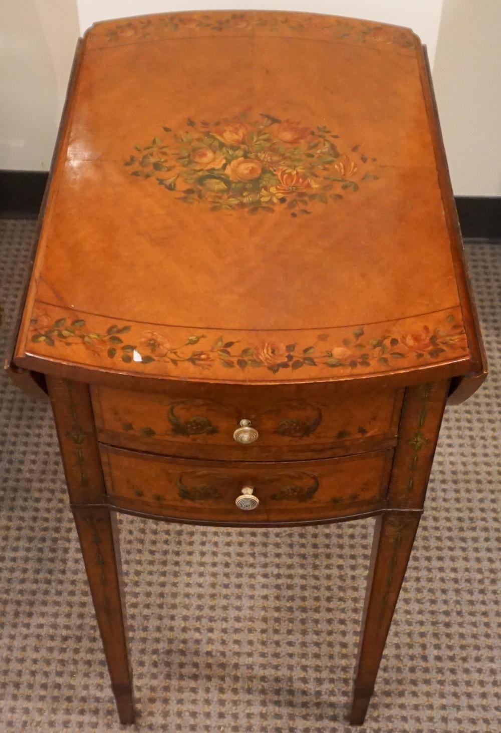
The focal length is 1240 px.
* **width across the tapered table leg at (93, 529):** 0.04 metres.
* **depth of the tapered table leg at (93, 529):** 1.38 metres.
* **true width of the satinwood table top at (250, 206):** 0.43 metres.
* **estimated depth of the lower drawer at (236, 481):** 1.32 metres.
